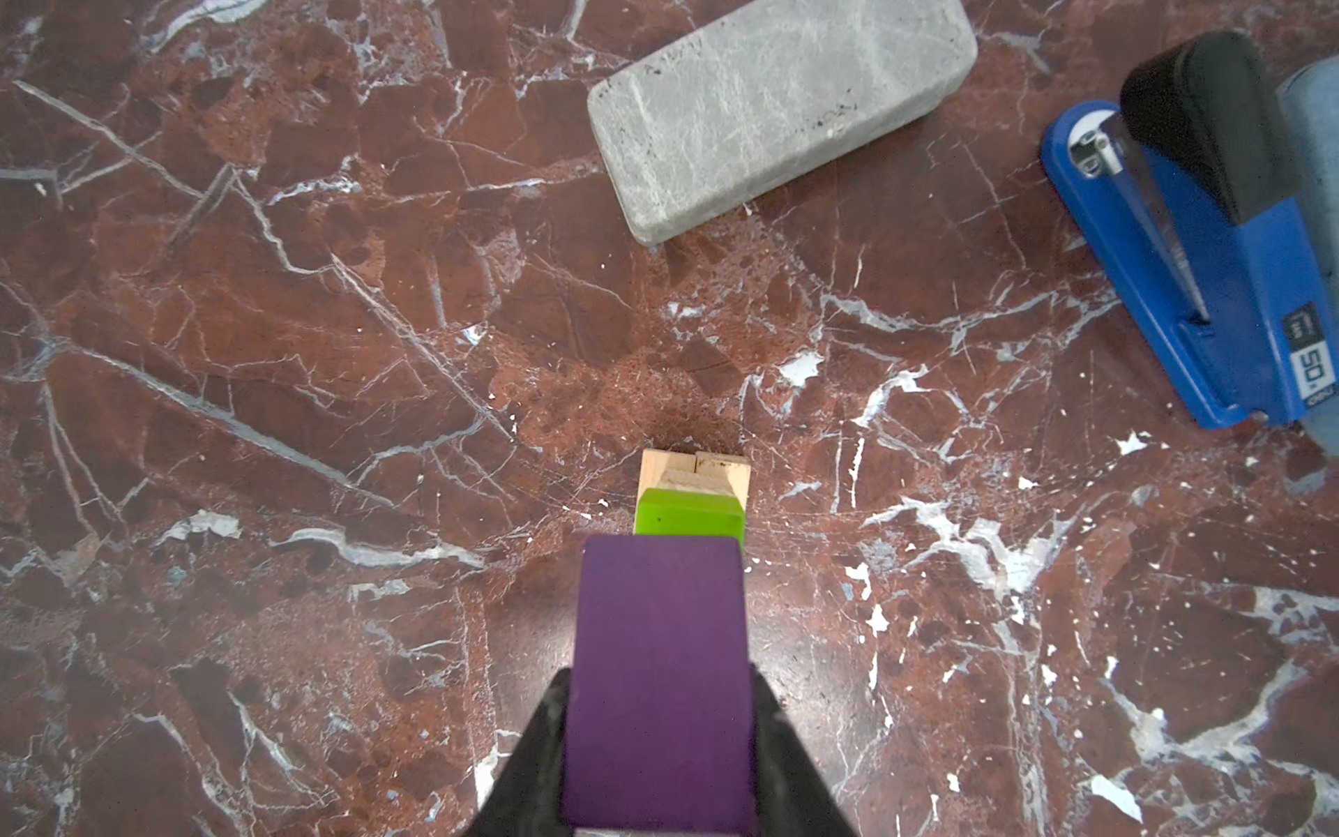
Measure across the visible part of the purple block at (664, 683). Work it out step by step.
Physical size ≈ 2.9 cm
Edges: (571, 680), (750, 686)
Apparent size = √((750 - 571)² + (686 - 680)²) = 179 px
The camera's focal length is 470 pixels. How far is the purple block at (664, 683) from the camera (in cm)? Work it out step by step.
Distance = focal length · physical size / apparent size = 470 · 2.9 / 179 = 7.6 cm
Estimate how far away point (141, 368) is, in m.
0.276
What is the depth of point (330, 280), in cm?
26.4
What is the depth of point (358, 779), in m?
0.264
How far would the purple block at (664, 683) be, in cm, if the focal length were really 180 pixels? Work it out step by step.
Distance = focal length · physical size / apparent size = 180 · 2.9 / 179 = 2.9 cm
